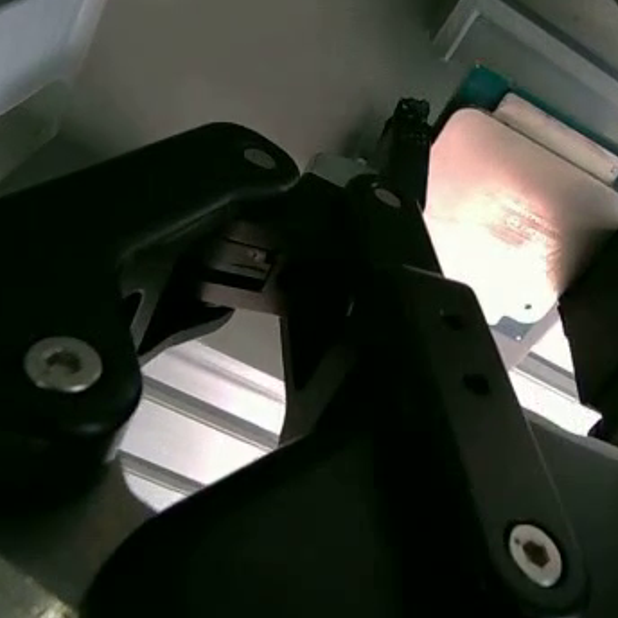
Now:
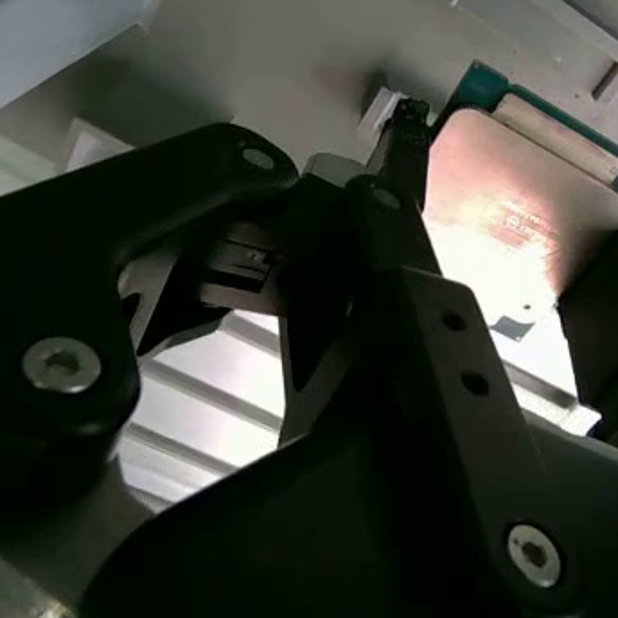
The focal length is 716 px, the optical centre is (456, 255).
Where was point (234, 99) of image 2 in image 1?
hidden
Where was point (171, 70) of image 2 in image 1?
[106, 133]
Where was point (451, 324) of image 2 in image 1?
on the gripper
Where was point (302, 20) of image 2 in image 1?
[261, 75]
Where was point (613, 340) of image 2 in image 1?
on the gripper
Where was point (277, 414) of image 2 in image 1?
hidden
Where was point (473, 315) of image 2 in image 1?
on the gripper
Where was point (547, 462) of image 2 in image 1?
on the gripper
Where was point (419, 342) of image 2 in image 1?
on the gripper
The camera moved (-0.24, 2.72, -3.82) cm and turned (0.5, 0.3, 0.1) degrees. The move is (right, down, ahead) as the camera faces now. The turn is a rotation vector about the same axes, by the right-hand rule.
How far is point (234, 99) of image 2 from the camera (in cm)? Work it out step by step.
Same point in image 1: hidden, so can't triangulate
Estimated depth ≈ 22.2 cm
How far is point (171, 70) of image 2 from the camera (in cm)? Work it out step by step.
Same point in image 1: (106, 133)
Lens distortion: small
Without the rotation = (106, 133) rotated by (-0.5, -0.3, -0.1) degrees = (102, 140)
Shift in y = 140 - 70 = 70 px
Pixels from centre = 140 - 255 = -115 px
Depth = (focal length × move down - pixels from centre × move ahead) / shift = (716 × 2.72 - (-115) × (-3.82)) / 70 = (1947.52 - 439.3) / 70 = 1508.22 / 70 = 21.5 cm
